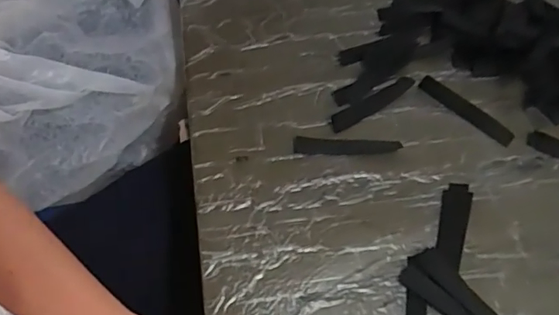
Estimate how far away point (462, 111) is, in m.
0.45
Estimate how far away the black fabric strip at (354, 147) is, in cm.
43.3
